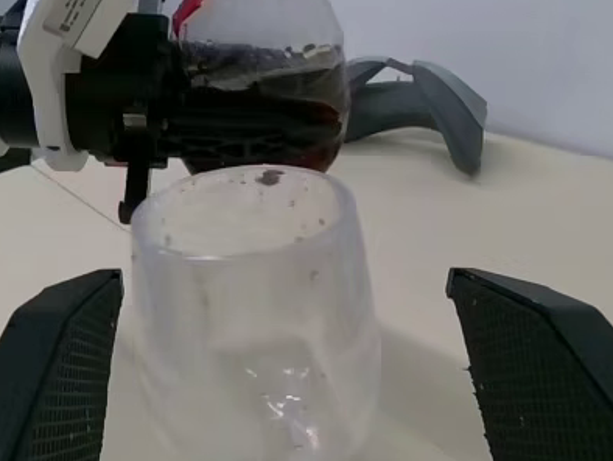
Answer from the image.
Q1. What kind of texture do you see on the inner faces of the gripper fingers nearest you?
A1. A fine grid of small ridges

Q2. I wonder if pixel (450, 147) is further away from the camera than the drink at (255, 108). Yes or no?
A2. yes

Q3. i need the depth for pixel (557, 329)
Tell me briefly.
A3. It's about 0.077 m away.

Q4. Which is farther out, the point at (255, 59) or pixel (587, 453)? Tell me briefly.
A4. It's the point at (255, 59).

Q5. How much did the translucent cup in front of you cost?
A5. I can't tell its price from the picture.

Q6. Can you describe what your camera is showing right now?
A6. An empty, translucent cup with dark specks stands on a pale surface between two dark gripper fingers, with another gripper holding a clear container of dark contents behind it.

Q7. What's the depth to pixel (461, 140)? Tell me briefly.
A7. Around 0.565 m.

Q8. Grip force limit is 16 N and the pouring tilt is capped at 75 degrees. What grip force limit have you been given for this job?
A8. 16 N

